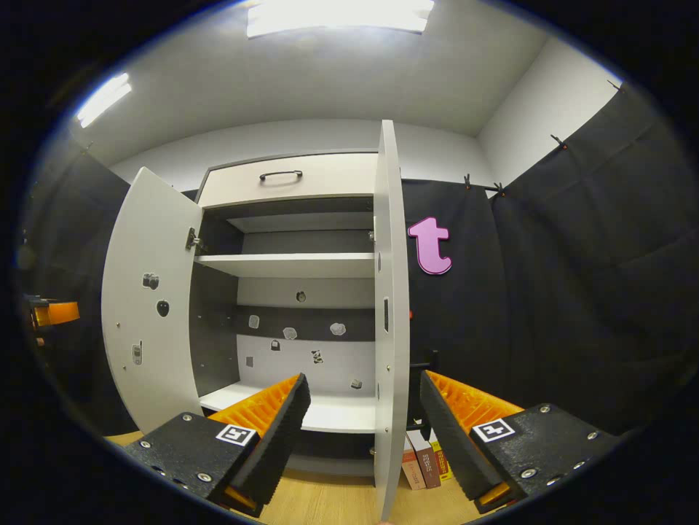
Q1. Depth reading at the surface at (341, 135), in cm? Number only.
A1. 153.2

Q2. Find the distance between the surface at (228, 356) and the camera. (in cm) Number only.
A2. 60.3

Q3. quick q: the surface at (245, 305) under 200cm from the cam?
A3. Yes.

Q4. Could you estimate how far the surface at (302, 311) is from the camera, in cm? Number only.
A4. 66.5

